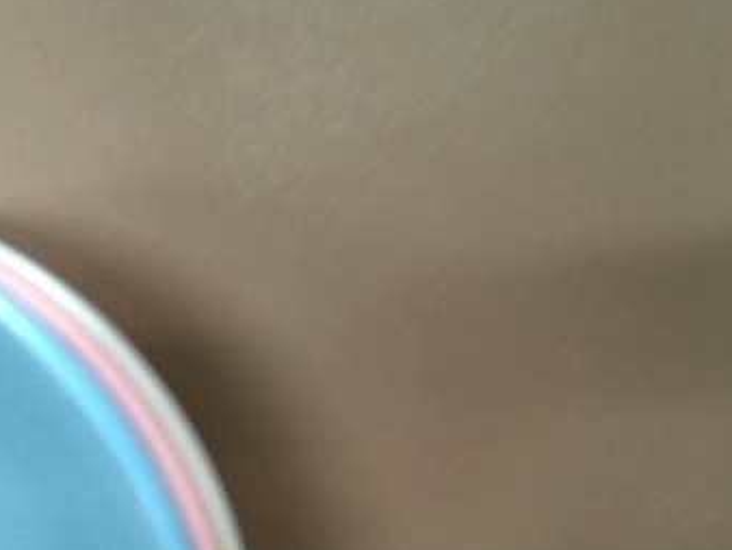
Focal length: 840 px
Tell me how far into the scene pixel <477, 382> sits, measured from the camera. (in cm) Answer: 17.6 cm or so.
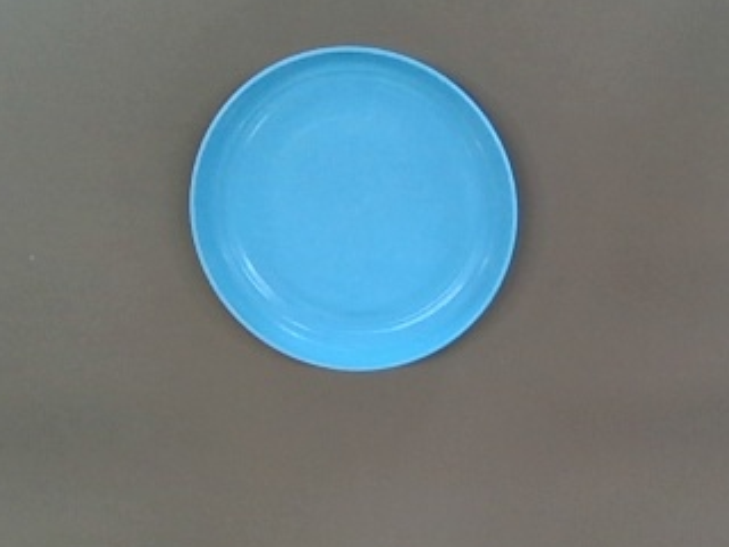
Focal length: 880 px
Tell me how far into the scene pixel <452, 370> sits, measured from the camera. (in cm) Answer: 58.9 cm or so.
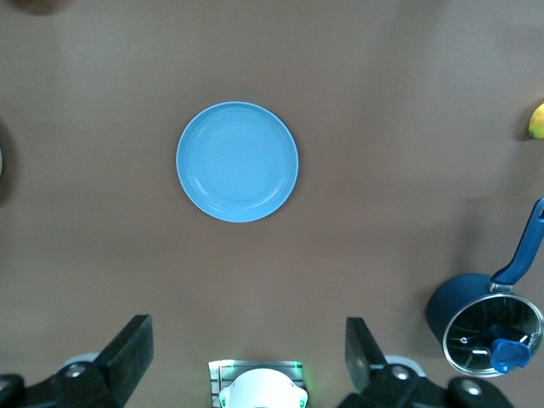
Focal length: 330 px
Tell me how far into the scene pixel <504, 223> sits, measured from the camera. (in cm) Answer: 59.7 cm or so.
